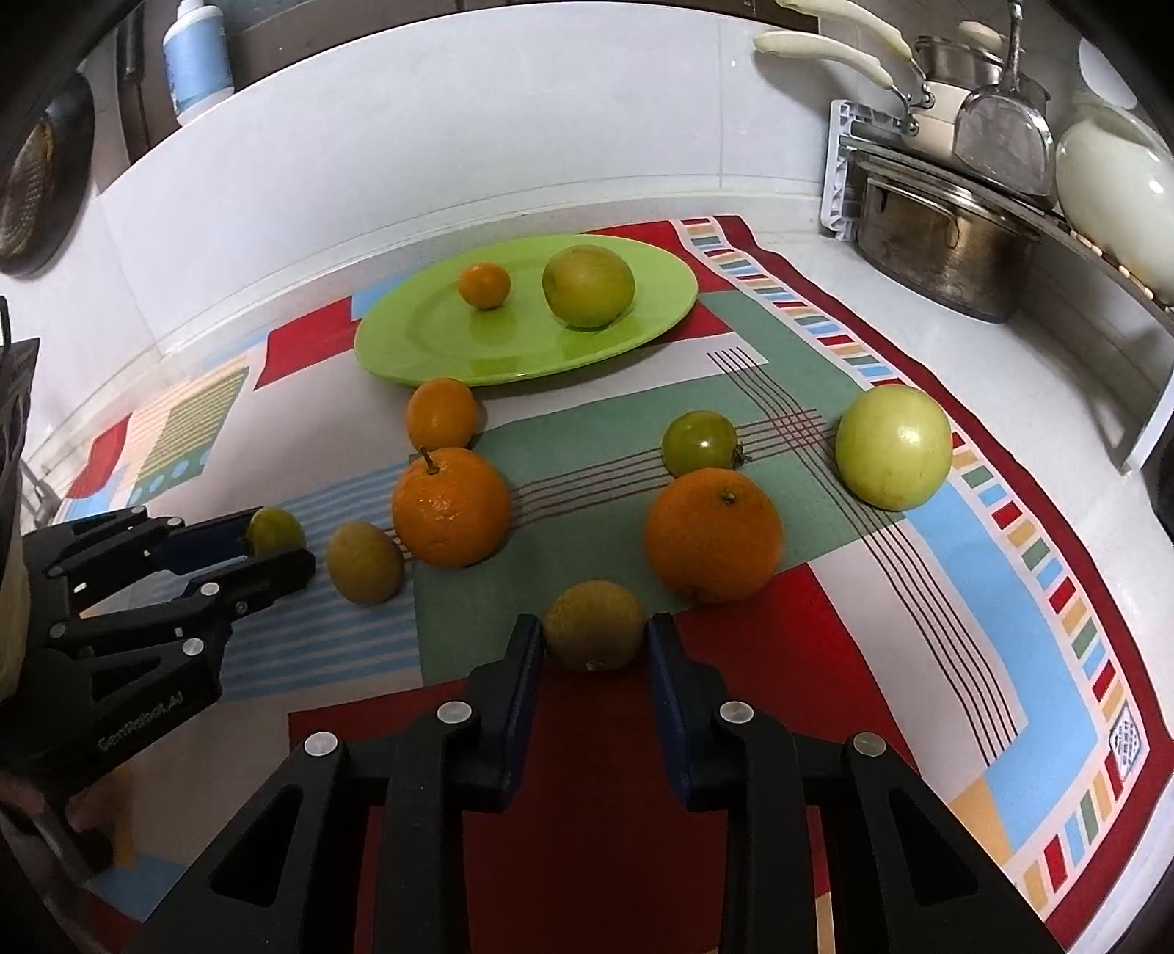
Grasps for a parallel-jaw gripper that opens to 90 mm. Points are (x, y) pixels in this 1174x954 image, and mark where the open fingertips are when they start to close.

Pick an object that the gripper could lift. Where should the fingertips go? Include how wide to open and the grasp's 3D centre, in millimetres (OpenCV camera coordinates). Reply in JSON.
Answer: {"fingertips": [[321, 580], [532, 501]], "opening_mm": 84, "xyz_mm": [-60, 13, 150]}

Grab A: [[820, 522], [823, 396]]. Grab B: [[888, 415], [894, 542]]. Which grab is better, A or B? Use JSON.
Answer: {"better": "B", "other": "slips"}

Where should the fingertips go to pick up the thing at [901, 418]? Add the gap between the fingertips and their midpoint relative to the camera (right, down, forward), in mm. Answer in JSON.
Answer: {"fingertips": [[806, 444], [959, 487]], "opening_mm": 73, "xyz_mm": [116, -15, 151]}

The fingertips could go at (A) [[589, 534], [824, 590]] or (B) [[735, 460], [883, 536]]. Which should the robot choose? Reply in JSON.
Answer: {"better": "A", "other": "misses"}

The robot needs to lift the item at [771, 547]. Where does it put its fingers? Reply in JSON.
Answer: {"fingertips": [[613, 536], [803, 580]]}

